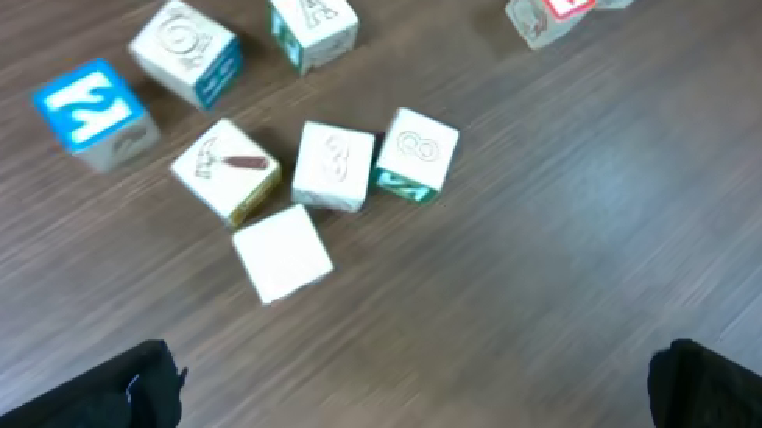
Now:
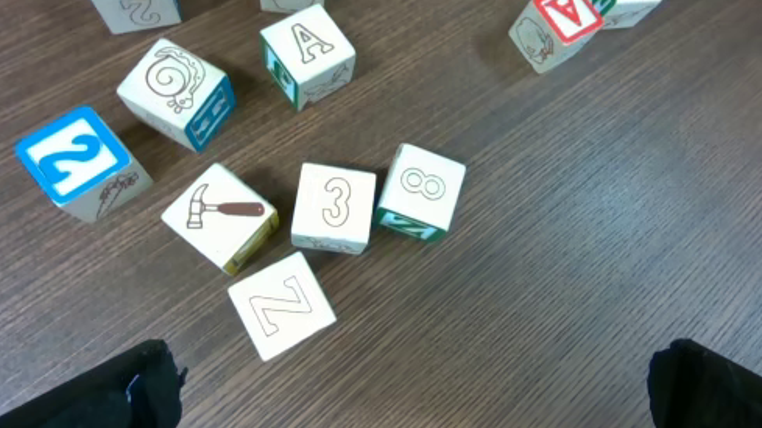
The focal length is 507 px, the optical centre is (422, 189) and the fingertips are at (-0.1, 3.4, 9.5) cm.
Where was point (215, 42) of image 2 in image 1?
[224, 5]
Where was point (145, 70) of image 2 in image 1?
[157, 28]
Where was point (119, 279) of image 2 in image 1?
[129, 225]
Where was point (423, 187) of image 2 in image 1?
[418, 149]
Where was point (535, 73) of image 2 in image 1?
[528, 49]
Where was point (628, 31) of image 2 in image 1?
[620, 12]
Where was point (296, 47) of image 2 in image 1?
[302, 12]
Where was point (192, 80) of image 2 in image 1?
[201, 39]
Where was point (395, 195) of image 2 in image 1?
[391, 156]
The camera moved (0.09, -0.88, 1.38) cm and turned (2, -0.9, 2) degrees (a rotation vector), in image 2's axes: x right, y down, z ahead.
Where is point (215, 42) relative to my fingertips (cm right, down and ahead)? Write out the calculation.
In image 1: (224, 5)
Lens distortion: small, but the shift is too small to rely on once the turn is undone
Estimated depth ≈ 24.3 cm
Right of the camera = (x - centre x) * depth / focal length = (215 - 422) * 24.3 / 507 = -9.9 cm
Down from the camera = (y - centre y) * depth / focal length = (42 - 189) * 24.3 / 507 = -7.0 cm
Offset = (right, down, depth) - fingertips = (-9.9, -7.0, 24.3) - (-0.1, 3.4, 9.5) = (-9.8, -10.4, 14.8) cm
Between the fingers? no
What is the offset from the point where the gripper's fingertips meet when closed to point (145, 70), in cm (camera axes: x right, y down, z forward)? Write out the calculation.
In image 1: (157, 28)
Lens distortion: small
With the camera's turn undone = (157, 28) rotated by (-2, 0.9, -2) degrees = (165, 57)
Disparity in x = 165 - 145 = 20 px
Pixels from centre = 165 - 422 = -257 px
Depth = (focal length * move right - pixels from centre * move ahead) / disparity = (507 * 0.09 - (-257) * 1.38) / 20 = (45.63 - (-354.66)) / 20 = 400.29 / 20 = 20.0 cm
Right of the camera = (x - centre x) * depth / focal length = (145 - 422) * 20.0 / 507 = -10.9 cm
Down from the camera = (y - centre y) * depth / focal length = (70 - 189) * 20.0 / 507 = -4.7 cm
Offset = (right, down, depth) - fingertips = (-10.9, -4.7, 20.0) - (-0.1, 3.4, 9.5) = (-10.8, -8.1, 10.5) cm
Between the fingers? no
